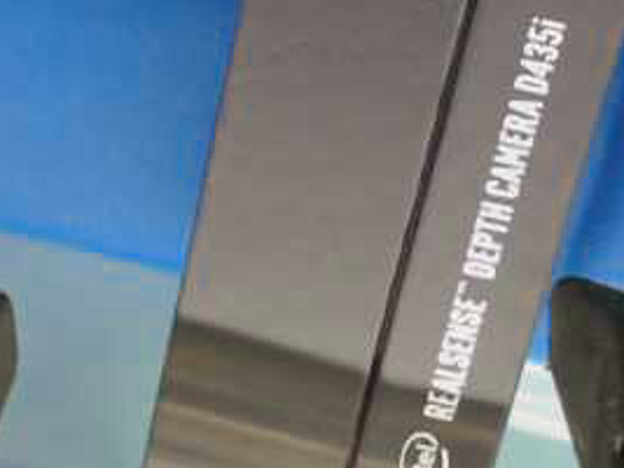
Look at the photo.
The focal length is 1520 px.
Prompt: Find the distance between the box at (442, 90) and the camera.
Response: Maybe 8.3 inches.

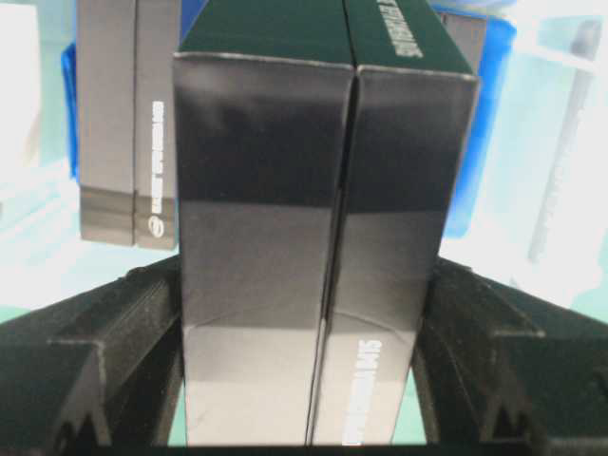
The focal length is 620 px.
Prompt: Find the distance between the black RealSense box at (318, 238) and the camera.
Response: Maybe 4.6 inches.

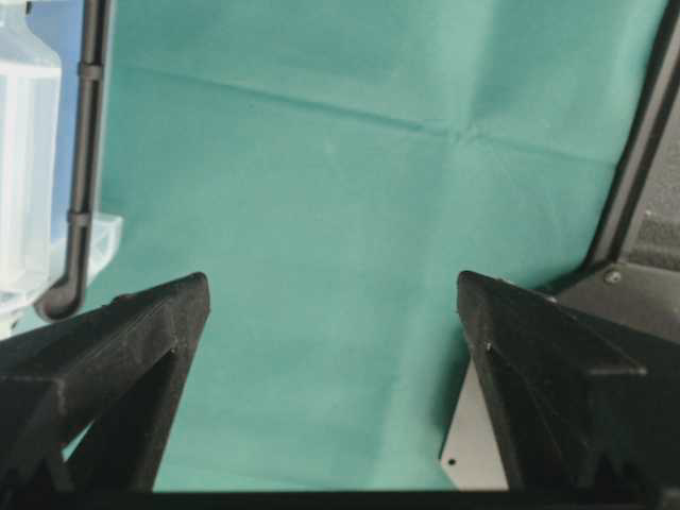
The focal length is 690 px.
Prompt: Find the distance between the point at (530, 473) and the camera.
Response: Maybe 4.7 inches.

